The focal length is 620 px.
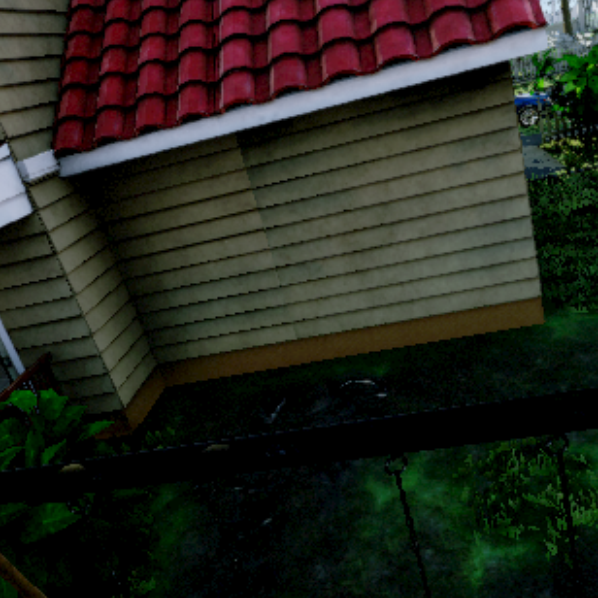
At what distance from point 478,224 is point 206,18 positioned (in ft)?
12.7

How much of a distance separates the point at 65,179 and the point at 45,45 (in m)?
1.61

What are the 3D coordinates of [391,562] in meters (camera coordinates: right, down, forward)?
(0.70, 1.99, 4.68)

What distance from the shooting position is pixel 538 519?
15.3ft

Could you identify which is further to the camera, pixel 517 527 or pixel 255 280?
pixel 255 280

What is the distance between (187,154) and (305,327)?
2.54 meters

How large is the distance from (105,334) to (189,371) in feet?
4.72

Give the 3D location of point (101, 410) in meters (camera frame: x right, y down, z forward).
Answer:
(-2.35, 1.34, 7.50)

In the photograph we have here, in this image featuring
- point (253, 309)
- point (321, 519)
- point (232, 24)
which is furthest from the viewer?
point (253, 309)

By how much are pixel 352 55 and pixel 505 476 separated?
4.18 metres

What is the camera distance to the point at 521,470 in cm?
516

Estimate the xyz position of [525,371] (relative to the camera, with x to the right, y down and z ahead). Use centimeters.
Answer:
(240, 77, 653)

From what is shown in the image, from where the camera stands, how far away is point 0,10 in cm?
662

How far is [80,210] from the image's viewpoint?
733 cm

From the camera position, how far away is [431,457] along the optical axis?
5.66 m

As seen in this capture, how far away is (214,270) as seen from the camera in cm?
776

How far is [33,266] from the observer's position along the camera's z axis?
6.87m

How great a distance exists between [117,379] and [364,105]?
13.9 ft

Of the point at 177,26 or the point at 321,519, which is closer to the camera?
the point at 321,519

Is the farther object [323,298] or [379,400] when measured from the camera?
[323,298]

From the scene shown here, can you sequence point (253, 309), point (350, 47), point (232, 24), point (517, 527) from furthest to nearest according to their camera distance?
1. point (253, 309)
2. point (232, 24)
3. point (350, 47)
4. point (517, 527)

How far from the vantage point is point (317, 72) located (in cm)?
626

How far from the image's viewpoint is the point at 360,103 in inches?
263
